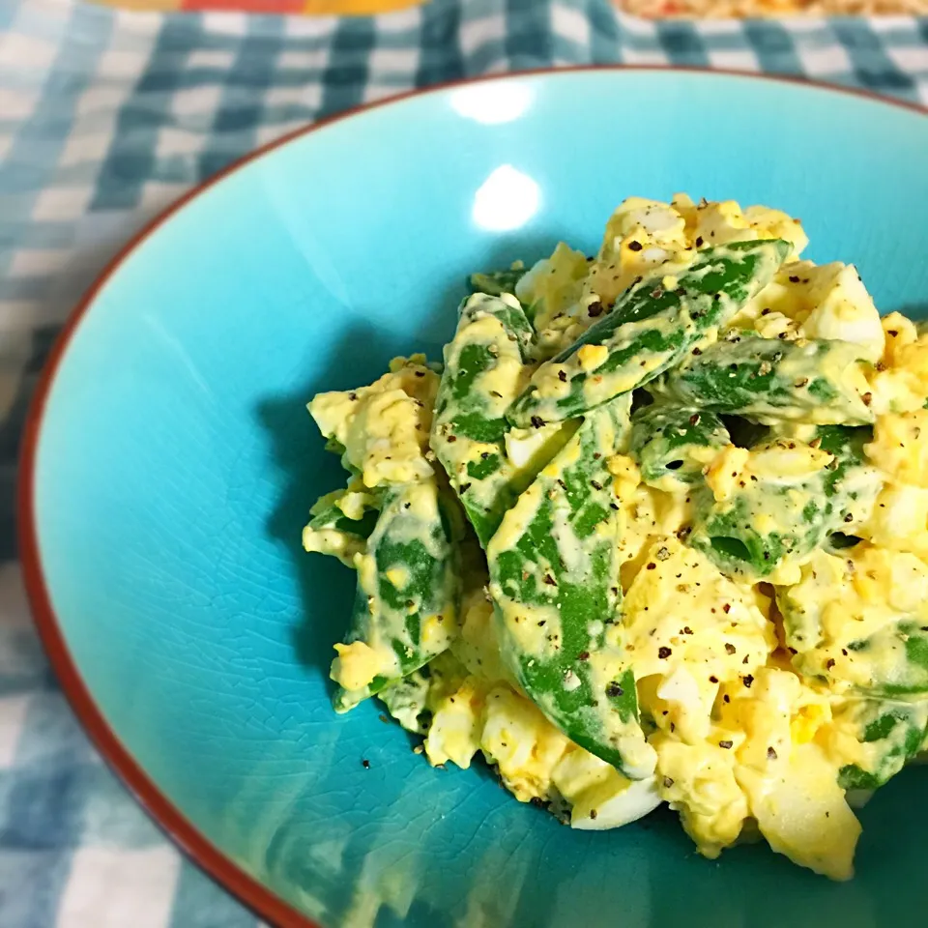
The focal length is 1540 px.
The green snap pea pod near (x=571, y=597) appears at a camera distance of 248 mm.
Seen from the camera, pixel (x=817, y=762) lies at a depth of 257 mm.
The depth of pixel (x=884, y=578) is 254 mm.
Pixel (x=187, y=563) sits 278 mm from the camera.
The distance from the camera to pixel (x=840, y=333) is 259 mm.
